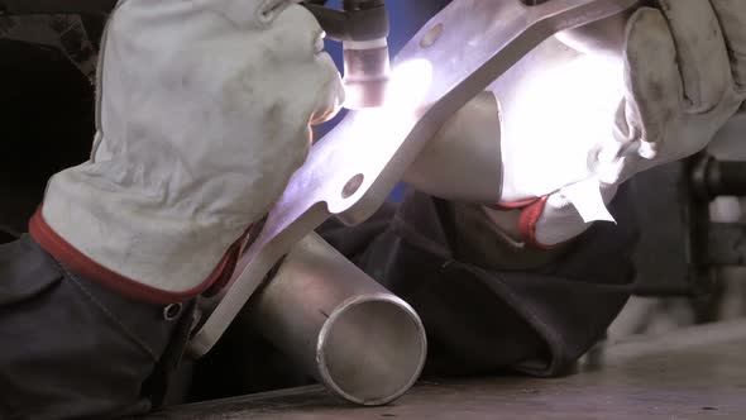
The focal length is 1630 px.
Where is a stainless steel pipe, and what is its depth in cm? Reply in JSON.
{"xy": [340, 325], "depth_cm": 112.8}
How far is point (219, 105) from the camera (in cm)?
98.3
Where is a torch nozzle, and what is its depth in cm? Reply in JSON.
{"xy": [366, 74], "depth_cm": 105.3}
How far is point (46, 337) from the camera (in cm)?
103.6
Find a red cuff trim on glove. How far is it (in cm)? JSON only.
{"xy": [120, 280], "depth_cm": 102.2}
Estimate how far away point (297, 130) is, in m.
0.994
